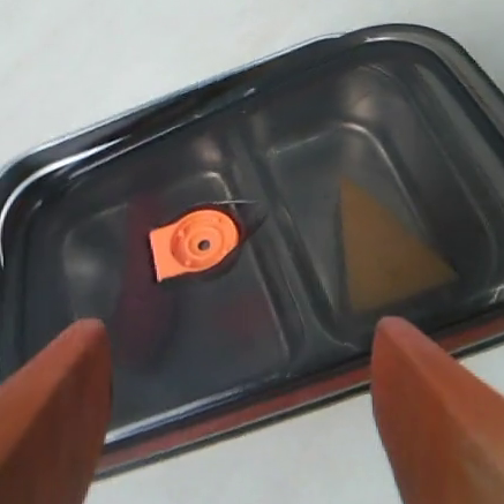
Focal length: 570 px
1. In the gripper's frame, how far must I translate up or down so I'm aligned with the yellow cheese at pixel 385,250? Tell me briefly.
Shift 0.047 m down.
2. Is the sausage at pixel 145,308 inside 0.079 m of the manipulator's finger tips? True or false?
False.
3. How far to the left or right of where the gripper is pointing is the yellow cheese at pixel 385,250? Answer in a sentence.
Seen from the wrist camera, the yellow cheese at pixel 385,250 is offset from the fingertips by 0.075 m to the right.
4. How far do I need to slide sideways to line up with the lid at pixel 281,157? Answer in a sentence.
With respect to the gripper tips, the lateral displacement of the lid at pixel 281,157 is 0.026 m to the right.
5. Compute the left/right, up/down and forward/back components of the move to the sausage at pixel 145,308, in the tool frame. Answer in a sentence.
You'd move 0.047 m to the left, 0.079 m down and 0.158 m forward.
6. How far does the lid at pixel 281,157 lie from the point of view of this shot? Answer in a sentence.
Looking through the camera, the lid at pixel 281,157 is about 0.318 m away.
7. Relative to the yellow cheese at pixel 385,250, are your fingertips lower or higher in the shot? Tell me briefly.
In the shot, the fingertips appear lower than the yellow cheese at pixel 385,250.
